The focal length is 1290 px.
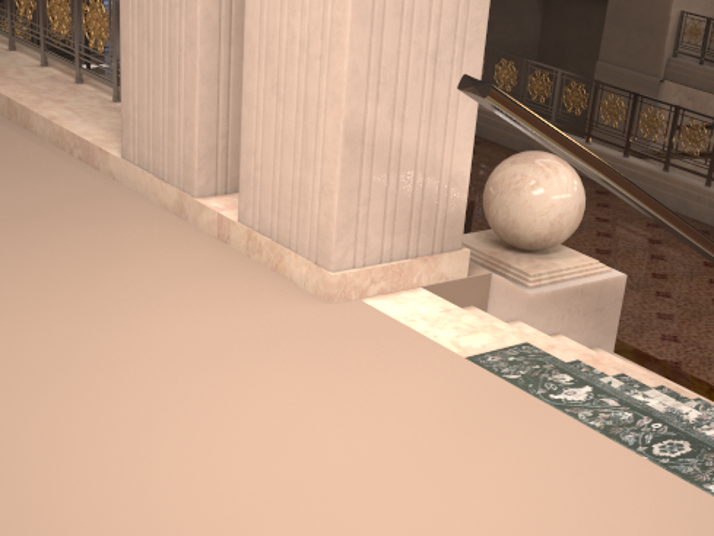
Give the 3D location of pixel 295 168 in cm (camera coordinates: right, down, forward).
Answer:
(-24, -39, 532)

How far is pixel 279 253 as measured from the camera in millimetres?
5482

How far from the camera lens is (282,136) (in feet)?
17.6

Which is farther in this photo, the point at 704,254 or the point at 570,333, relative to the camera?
the point at 570,333

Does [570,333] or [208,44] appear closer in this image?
[208,44]

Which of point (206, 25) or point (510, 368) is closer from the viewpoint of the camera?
point (510, 368)

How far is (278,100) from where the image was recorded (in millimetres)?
5341

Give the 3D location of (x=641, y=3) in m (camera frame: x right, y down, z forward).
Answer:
(3.41, -3.13, 15.74)

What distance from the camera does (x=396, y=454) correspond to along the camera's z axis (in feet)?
13.3

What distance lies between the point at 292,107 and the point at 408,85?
1.54 ft

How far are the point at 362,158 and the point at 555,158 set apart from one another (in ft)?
4.86

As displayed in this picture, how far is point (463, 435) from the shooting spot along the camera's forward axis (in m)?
4.22

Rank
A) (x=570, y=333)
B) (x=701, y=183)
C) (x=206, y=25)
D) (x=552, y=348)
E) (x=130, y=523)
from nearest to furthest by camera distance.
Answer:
(x=130, y=523), (x=552, y=348), (x=206, y=25), (x=570, y=333), (x=701, y=183)

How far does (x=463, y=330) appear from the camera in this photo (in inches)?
200

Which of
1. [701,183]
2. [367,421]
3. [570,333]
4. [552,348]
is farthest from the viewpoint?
[701,183]

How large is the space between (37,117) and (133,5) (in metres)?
1.29

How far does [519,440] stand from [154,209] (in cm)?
260

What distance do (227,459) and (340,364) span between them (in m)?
0.85

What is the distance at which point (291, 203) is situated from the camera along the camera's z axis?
5.39 metres

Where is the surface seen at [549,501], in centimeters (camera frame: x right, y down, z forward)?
(59, 71, 384)

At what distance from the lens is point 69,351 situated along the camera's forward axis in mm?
4615

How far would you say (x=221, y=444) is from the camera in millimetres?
4038

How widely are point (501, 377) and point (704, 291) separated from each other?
4395mm
